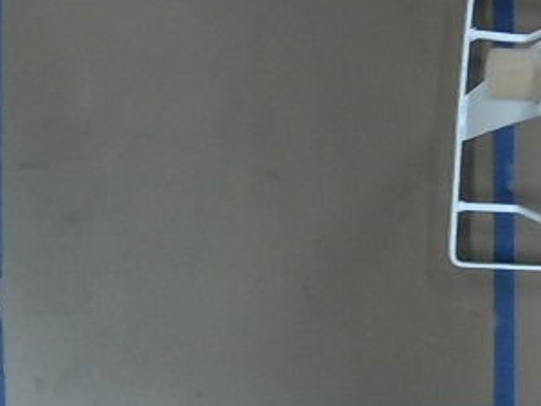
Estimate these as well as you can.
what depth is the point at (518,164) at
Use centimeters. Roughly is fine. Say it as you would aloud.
thirty-eight centimetres
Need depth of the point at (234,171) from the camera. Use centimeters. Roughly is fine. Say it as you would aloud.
thirty-nine centimetres
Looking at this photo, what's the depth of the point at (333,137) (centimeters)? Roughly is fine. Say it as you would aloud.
thirty-nine centimetres
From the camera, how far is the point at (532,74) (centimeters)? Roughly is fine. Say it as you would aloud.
twenty-one centimetres
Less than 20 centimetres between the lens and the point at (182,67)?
no
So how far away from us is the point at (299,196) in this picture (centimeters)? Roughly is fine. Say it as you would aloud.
thirty-nine centimetres
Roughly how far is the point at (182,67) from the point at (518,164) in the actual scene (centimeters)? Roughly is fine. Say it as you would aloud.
sixteen centimetres
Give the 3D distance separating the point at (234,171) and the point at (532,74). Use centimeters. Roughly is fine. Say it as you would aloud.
twenty-one centimetres
